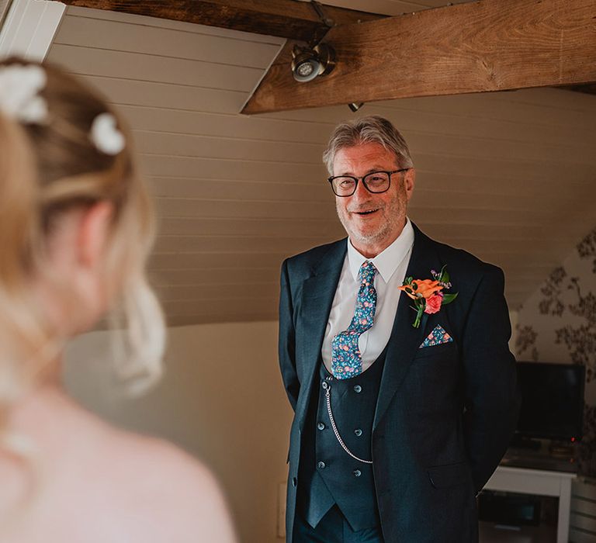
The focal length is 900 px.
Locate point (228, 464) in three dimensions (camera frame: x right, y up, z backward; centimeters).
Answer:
(-33, -93, -430)

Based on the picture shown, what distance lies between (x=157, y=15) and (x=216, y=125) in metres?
0.66

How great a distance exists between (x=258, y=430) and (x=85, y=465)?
3582 mm

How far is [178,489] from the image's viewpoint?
2.95 ft

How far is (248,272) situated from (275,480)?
1.16 metres

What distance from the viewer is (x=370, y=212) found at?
7.47 ft

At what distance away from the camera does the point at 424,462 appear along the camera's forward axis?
2.16 meters

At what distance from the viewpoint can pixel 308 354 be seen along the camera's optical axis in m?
2.29

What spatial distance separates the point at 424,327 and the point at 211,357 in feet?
7.13

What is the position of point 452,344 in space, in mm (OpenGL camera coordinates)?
(380, -181, -2207)

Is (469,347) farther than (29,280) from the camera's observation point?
Yes

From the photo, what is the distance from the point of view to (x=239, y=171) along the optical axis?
3.31m

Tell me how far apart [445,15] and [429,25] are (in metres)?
0.07

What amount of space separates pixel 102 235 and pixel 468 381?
5.14 ft

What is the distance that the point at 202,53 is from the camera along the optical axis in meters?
2.81

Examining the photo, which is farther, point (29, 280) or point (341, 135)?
point (341, 135)

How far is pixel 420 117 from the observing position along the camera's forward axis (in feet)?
11.1

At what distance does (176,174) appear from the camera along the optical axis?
3.20 m

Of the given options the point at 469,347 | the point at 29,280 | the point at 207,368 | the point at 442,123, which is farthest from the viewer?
the point at 207,368

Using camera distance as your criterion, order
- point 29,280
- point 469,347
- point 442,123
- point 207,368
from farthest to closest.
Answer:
point 207,368 > point 442,123 > point 469,347 > point 29,280

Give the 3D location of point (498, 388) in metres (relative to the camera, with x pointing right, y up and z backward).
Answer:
(0.50, -0.29, -2.25)

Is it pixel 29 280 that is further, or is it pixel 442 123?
pixel 442 123

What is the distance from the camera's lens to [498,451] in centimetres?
230
